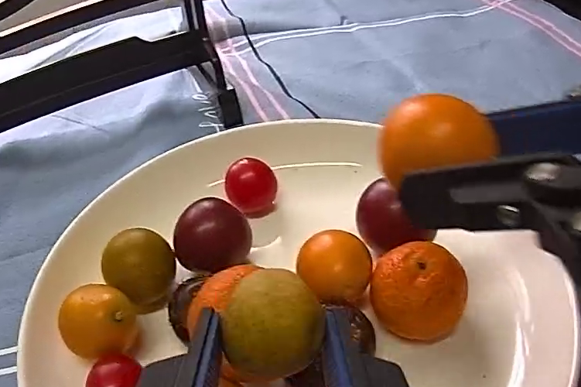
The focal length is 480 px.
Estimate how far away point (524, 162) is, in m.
0.103
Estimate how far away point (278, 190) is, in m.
0.273
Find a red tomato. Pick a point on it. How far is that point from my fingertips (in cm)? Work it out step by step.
Where the fingertips would meet: pixel (269, 329), depth ≈ 13.1 cm
Red tomato: pixel (248, 180), depth ≈ 26.3 cm
Forward = object depth - fingertip depth = 26.3 - 13.1 = 13.2 cm
Right of the fingertips ≈ -1.2 cm
Down from the fingertips ≈ -4.8 cm
Distance = sqrt(forward^2 + right^2 + down^2) = sqrt(13.2^2 + (-1.2)^2 + (-4.8)^2) = 14.1 cm
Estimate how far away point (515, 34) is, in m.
0.447
